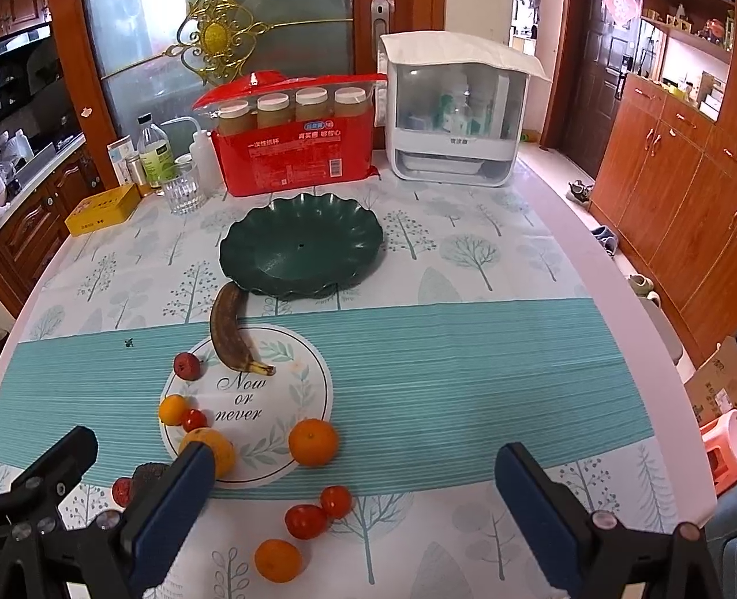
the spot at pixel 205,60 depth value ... 59.5 centimeters
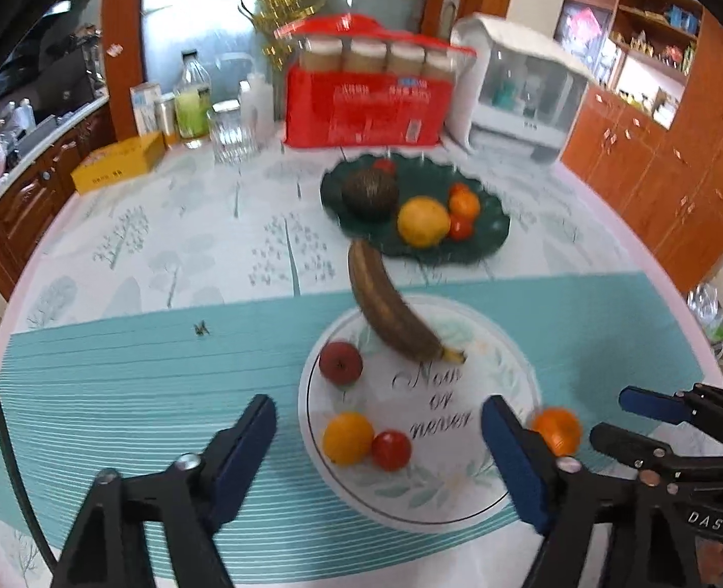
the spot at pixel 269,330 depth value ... 25.3 centimeters
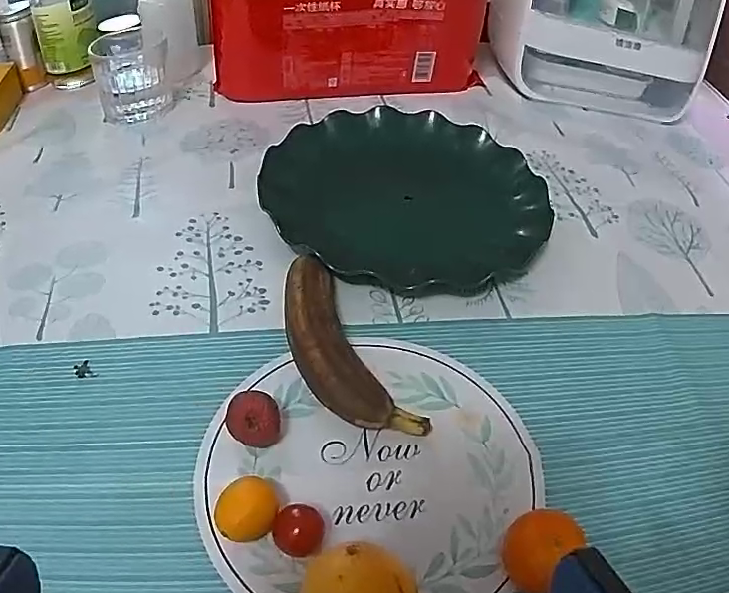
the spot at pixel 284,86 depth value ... 61.6 centimeters
